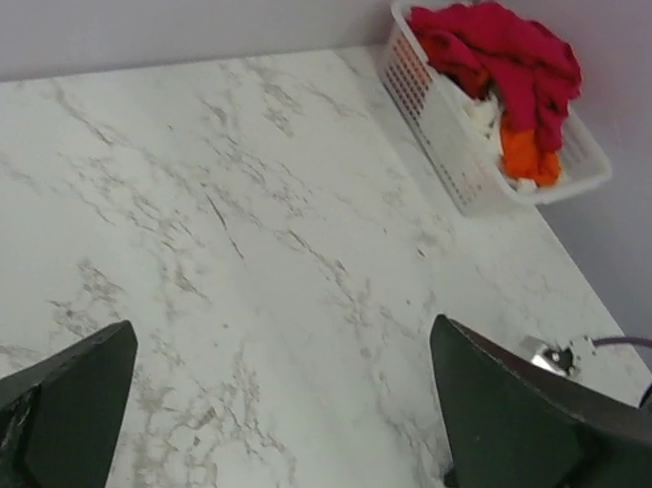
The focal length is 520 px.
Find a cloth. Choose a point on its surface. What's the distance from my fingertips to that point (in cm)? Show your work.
Where the fingertips would meet: pixel (280, 331), depth ≈ 14.9 cm
Cloth: pixel (467, 40), depth ≈ 69.1 cm
Ahead = object depth − fingertip depth = 69.1 − 14.9 = 54.2 cm
Right of the fingertips ≈ 24.3 cm
Down from the fingertips ≈ -31.9 cm
Total distance = √(ahead² + right² + down²) = √(54.2² + 24.3² + (-31.9)²) = 67.4 cm
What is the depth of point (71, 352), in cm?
11.3
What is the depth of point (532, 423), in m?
0.088
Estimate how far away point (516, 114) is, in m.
0.674
